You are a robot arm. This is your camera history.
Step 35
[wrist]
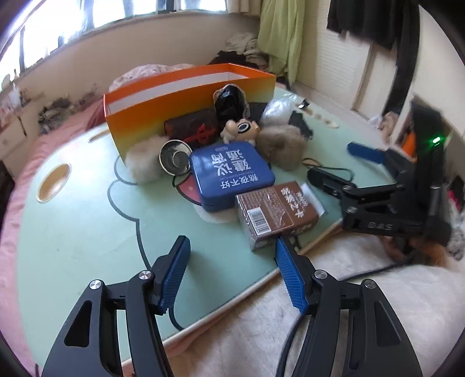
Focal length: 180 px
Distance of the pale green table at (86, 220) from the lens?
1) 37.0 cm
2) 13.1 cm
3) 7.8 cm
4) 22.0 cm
2
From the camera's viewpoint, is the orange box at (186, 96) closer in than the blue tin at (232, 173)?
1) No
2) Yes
1
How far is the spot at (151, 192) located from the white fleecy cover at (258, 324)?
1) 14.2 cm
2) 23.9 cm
1
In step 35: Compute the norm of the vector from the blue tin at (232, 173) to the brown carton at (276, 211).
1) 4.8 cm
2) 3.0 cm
1
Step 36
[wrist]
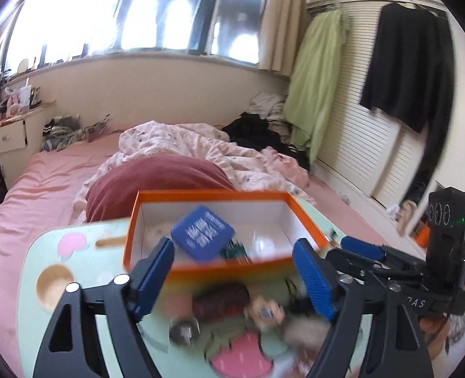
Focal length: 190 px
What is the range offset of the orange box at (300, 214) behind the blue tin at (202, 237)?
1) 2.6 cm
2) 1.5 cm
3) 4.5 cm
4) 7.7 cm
3
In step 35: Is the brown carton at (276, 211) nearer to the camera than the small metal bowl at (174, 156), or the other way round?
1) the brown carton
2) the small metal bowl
1
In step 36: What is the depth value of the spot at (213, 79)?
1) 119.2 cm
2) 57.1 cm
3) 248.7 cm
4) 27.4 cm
1
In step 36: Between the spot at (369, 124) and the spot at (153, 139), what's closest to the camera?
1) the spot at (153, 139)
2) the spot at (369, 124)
1
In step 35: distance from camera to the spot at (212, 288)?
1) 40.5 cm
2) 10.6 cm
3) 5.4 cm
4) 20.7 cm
2
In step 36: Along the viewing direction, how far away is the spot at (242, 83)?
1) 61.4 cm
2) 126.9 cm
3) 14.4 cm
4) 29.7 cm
2
